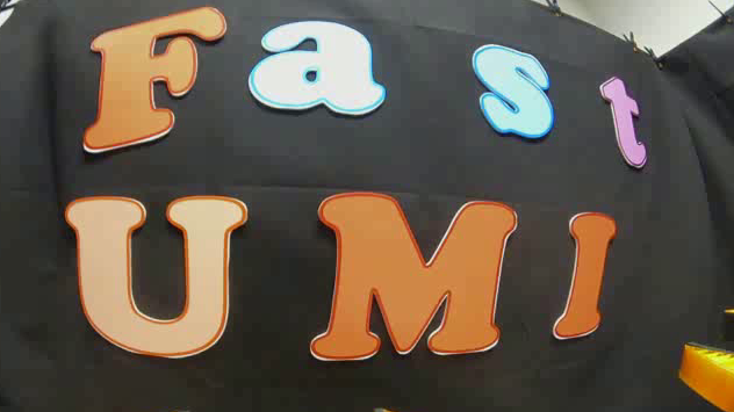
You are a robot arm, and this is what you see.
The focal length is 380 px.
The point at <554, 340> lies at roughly 73.5 cm from the camera.
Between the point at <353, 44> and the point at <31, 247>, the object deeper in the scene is the point at <353, 44>.
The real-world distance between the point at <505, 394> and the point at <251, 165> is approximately 74.8 cm.
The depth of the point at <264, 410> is 55.7 cm.
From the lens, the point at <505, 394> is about 68.7 cm away.
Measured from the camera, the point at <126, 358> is 50.2 cm away.
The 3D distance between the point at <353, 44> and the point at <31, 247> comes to 77.9 cm.
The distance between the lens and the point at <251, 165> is 61.2 cm.
